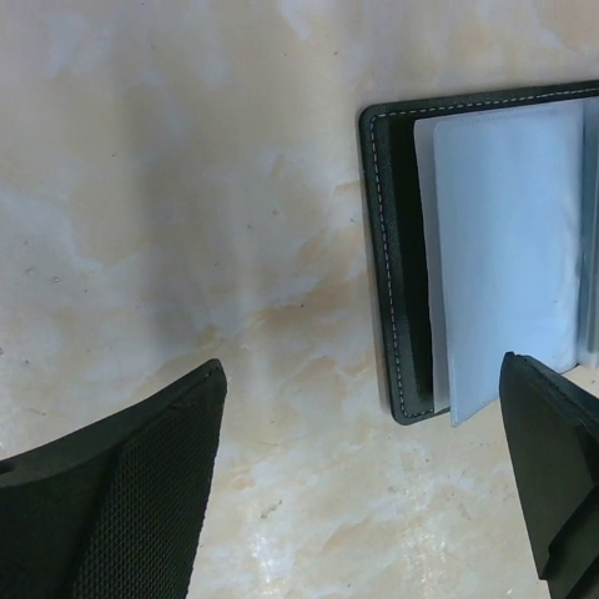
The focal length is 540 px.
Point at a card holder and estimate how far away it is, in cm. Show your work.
Location: (558, 194)
Edges: (559, 86), (590, 365)
Apparent size = √((590 - 559)² + (365 - 86)²) = 281 px
Actual size ≈ 9.9 cm
Depth = focal length · actual size / apparent size = 540 · 9.9 / 281 = 19.0 cm
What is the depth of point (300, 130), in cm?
14.9
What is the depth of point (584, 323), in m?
0.196
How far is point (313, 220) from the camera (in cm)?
15.8
